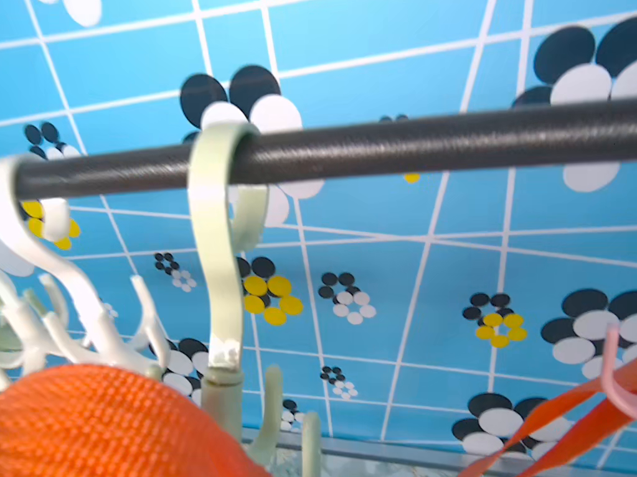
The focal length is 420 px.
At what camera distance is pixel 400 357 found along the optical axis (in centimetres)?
59.0

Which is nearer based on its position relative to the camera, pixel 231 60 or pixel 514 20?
pixel 514 20

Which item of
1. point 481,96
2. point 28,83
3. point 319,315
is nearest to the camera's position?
point 481,96

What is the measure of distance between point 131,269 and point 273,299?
0.697ft

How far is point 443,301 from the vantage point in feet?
1.74

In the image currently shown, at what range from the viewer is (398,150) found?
136 mm

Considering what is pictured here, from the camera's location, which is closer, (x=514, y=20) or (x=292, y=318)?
(x=514, y=20)

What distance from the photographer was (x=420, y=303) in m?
0.54

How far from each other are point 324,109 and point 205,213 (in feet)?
1.03

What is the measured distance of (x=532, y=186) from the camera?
445 millimetres

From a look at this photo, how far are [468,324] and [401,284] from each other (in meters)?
0.10

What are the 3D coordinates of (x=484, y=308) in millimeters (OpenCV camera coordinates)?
(191, 81, 529)

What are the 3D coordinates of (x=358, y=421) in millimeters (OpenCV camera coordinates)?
(62, 279, 672)

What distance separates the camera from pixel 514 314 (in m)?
0.53

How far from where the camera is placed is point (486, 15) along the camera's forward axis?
0.38 m

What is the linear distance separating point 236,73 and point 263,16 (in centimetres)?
5.4

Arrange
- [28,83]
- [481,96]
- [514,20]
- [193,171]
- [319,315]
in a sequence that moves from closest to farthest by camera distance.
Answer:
[193,171] < [514,20] < [481,96] < [28,83] < [319,315]

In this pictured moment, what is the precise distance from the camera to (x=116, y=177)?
15.4 cm

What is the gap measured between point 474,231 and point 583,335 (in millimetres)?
188

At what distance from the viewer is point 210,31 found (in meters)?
0.40

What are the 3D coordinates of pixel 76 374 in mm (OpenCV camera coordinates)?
(-51, 27, 78)

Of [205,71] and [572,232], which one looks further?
[572,232]

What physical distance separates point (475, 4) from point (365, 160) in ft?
0.97
